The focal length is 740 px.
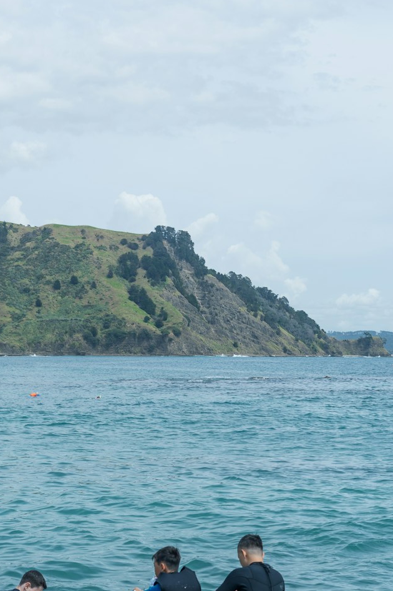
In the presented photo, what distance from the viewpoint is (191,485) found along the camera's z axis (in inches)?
956

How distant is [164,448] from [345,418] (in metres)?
19.0

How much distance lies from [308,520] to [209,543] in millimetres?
3445

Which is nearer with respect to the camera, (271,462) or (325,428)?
(271,462)

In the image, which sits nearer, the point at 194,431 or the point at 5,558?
the point at 5,558

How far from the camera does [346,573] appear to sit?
1495 centimetres

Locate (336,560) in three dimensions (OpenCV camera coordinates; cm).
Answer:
(302, 573, 1585)

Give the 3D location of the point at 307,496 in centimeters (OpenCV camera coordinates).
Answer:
(341, 619, 2257)

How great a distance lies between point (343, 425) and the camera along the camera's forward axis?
4456 cm

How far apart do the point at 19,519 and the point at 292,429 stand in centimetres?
2461

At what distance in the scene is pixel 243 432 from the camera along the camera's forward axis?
3951cm

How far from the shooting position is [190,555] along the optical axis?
16.1 metres

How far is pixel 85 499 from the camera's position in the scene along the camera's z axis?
21.8m

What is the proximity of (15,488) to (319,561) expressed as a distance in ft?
36.7

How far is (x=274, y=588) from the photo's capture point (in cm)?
985

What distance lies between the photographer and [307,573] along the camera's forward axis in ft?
49.1

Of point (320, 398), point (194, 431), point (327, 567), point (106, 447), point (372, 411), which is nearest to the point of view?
point (327, 567)

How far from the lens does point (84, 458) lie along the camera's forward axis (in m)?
30.0

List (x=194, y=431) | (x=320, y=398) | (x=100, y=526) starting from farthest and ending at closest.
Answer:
(x=320, y=398)
(x=194, y=431)
(x=100, y=526)

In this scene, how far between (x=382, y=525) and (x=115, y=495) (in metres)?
8.10

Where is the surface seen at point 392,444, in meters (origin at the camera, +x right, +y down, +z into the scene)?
(9.49, 7.28, 35.96)

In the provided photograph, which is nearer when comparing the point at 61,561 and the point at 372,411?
the point at 61,561

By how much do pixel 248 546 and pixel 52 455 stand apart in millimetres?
21945
